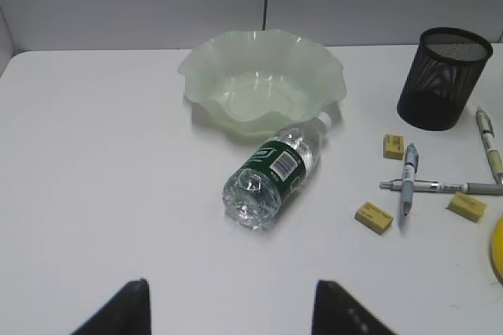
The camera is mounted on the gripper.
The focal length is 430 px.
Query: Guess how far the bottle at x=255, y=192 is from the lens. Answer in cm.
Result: I'd estimate 41.9 cm.
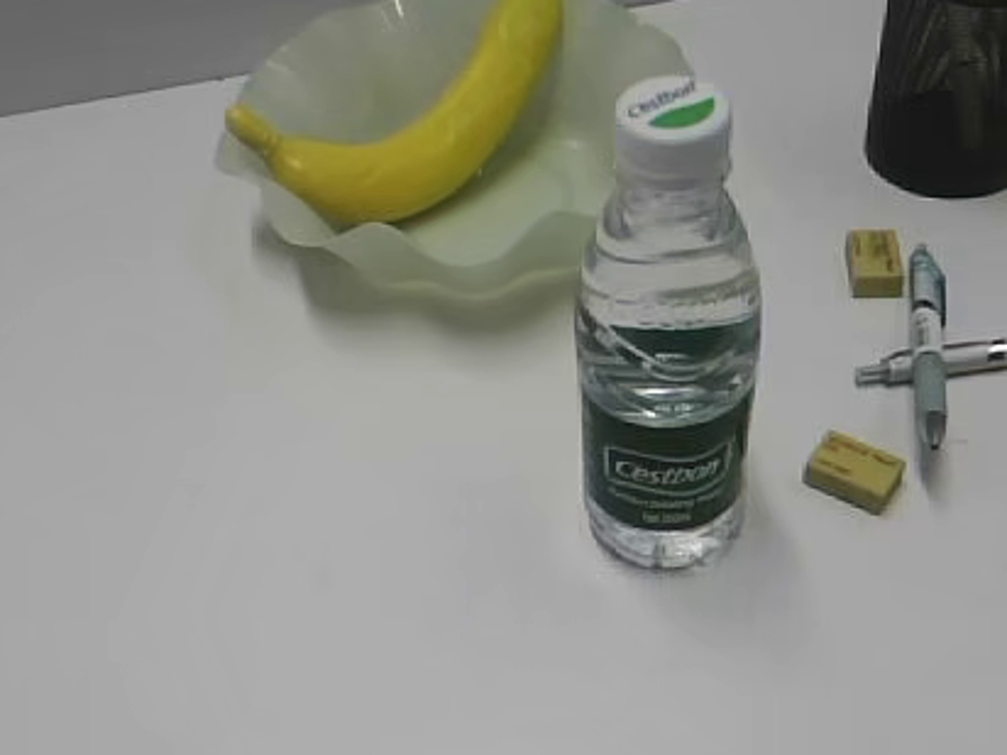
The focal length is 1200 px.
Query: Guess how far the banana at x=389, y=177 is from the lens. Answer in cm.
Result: I'd estimate 54.6 cm.
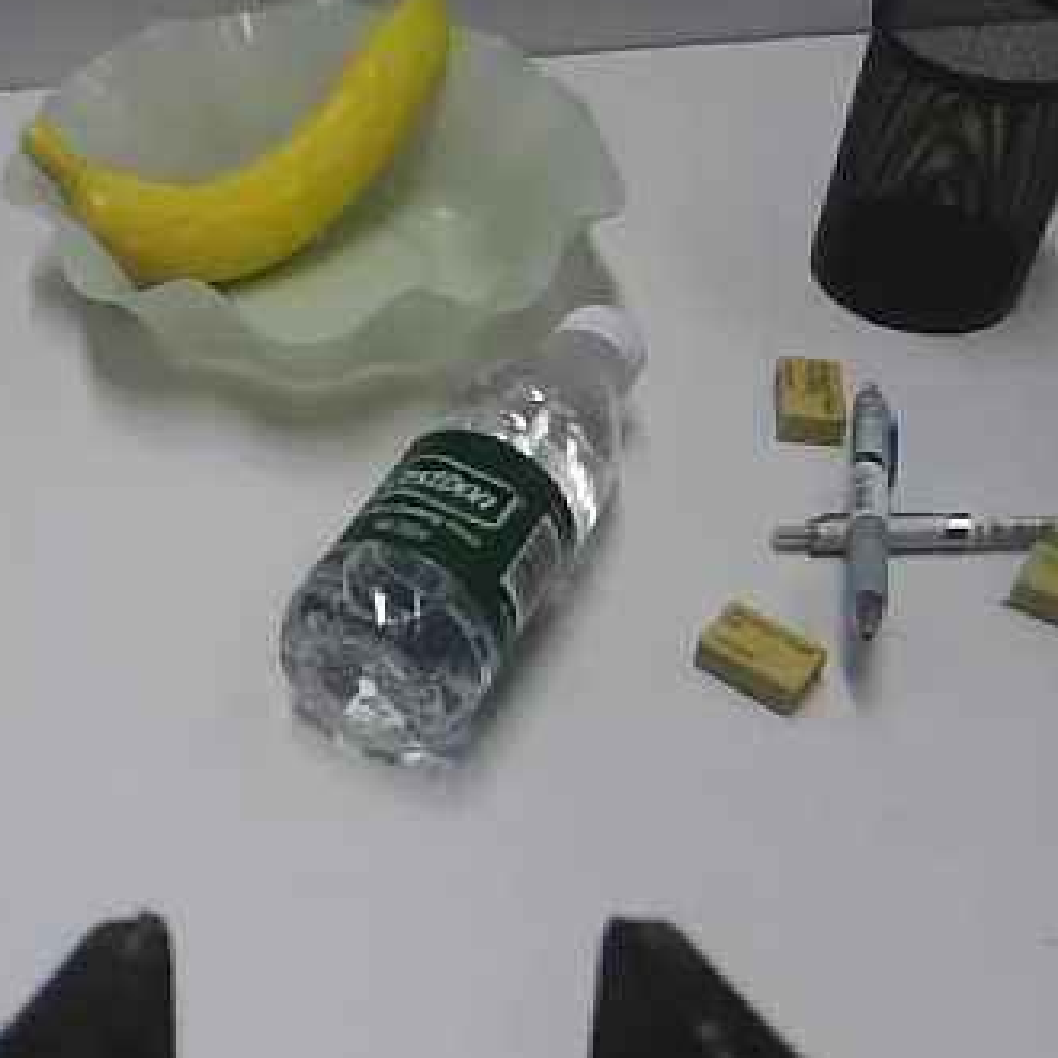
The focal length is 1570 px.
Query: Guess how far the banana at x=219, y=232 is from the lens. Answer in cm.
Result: I'd estimate 57.3 cm.
